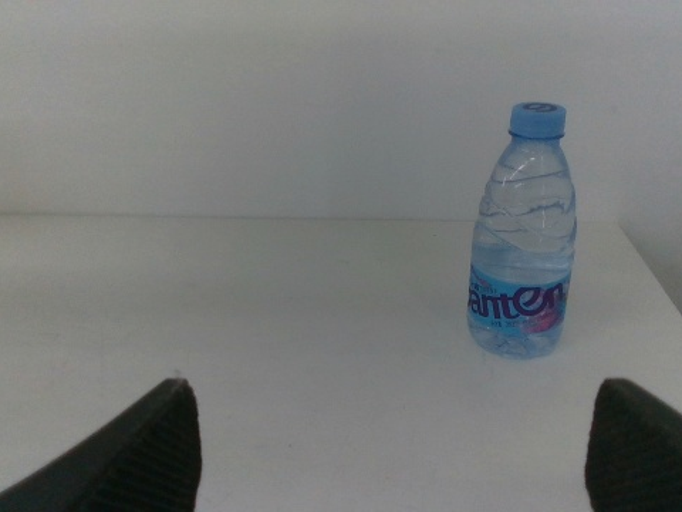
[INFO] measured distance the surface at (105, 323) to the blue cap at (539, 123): 0.34 meters
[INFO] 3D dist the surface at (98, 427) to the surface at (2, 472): 0.05 meters
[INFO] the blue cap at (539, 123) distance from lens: 0.37 meters
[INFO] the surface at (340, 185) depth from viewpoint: 0.64 meters
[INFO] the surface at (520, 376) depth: 0.43 meters
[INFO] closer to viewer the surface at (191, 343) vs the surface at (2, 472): the surface at (2, 472)
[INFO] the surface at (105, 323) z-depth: 0.49 meters
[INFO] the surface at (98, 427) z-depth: 0.39 meters
